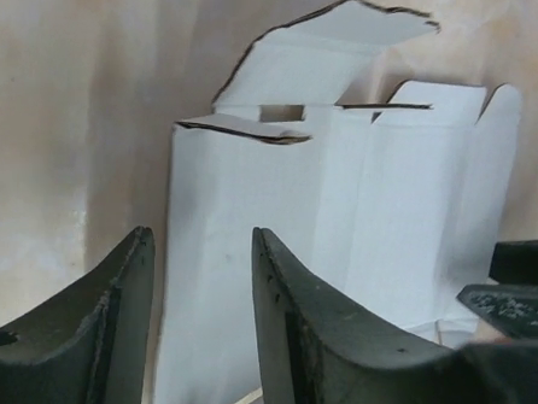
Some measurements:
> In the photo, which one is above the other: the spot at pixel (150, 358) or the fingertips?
the fingertips
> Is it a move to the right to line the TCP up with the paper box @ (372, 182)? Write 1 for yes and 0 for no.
1
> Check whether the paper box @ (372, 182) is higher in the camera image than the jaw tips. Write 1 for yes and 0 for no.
1
